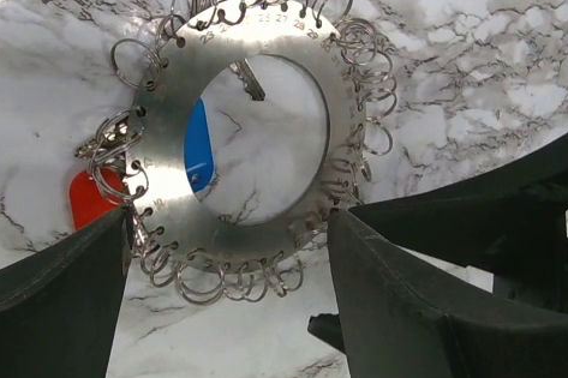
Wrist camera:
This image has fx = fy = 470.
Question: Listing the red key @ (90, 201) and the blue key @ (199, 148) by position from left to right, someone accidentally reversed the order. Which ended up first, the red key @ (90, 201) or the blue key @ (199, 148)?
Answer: the blue key

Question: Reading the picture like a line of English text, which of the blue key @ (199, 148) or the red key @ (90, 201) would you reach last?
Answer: the blue key

